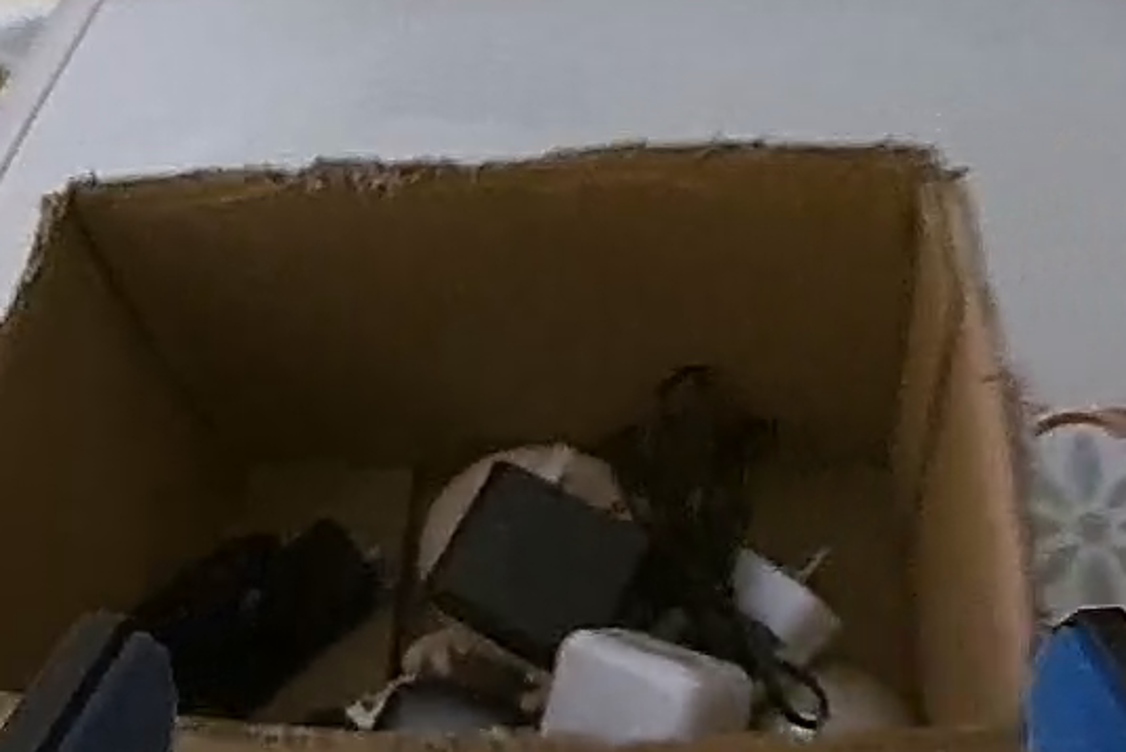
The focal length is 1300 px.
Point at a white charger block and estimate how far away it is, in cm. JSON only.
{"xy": [621, 683], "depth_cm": 29.3}
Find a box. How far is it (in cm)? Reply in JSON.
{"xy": [200, 350], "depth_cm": 37.1}
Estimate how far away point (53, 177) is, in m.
0.566
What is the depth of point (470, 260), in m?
0.336
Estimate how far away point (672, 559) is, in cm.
33.7
